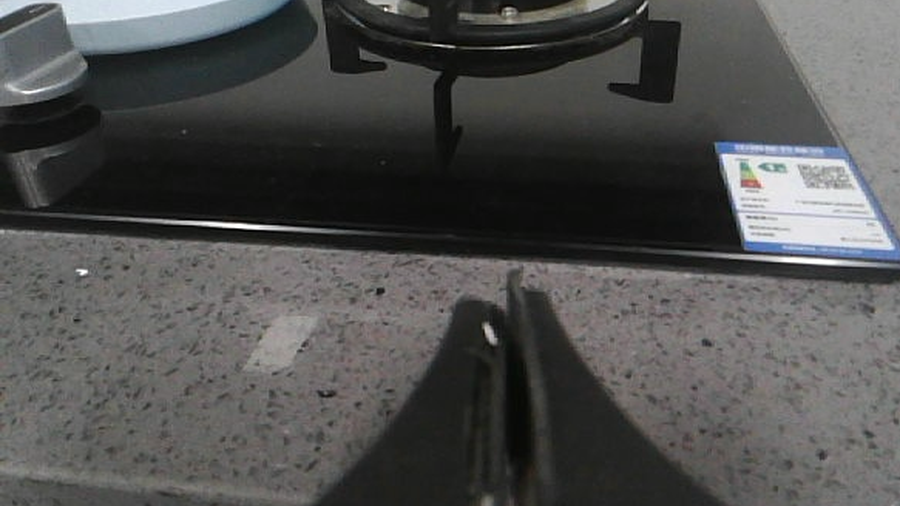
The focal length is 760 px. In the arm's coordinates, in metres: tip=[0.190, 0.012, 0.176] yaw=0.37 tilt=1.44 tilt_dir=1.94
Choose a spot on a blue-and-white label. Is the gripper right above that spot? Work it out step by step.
Blue-and-white label: at (803, 199)
Where the gripper would land: below the image
Error right in the image ≈ 0.097 m
Error up in the image ≈ 0.124 m
Image right, in the arm's axes = (cos(yaw), sin(yaw)) = (cos(0.37), sin(0.37)) = (0.932, 0.362)
Image up, in the arm's axes = (-sin(yaw), cos(yaw)) = (-0.362, 0.932)
Move = error right · image right + error up · image up = 0.097 · (0.932, 0.362) + 0.124 · (-0.362, 0.932) = (0.046, 0.151) m
Target = tip + move = (0.190, 0.012) + (0.046, 0.151) = (0.236, 0.163) m
Length of the move = √(0.046² + 0.151²) = 0.158 m
Lined up (within 0.02 m)? 0.158 ≥ 0.02, so no
